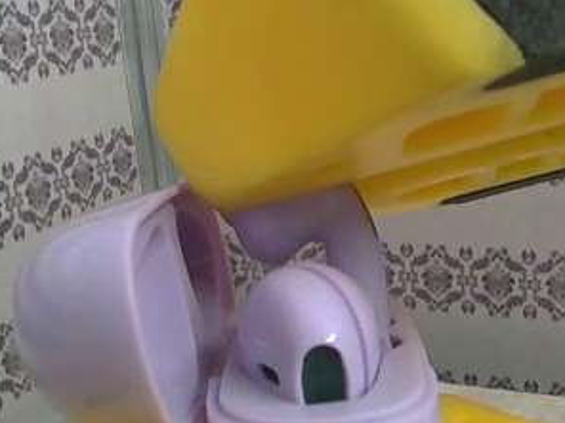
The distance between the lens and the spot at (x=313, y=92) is 6.6 centimeters.
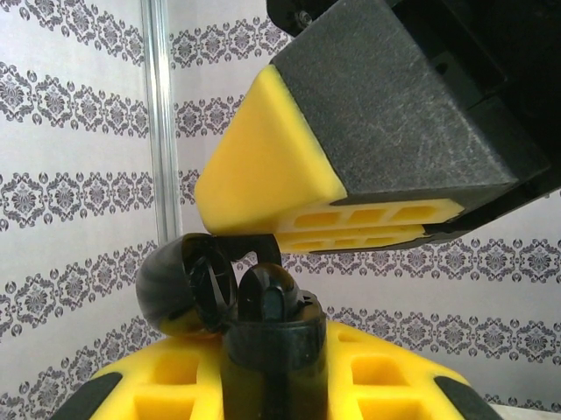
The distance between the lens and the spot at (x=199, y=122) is 67.6 centimeters.
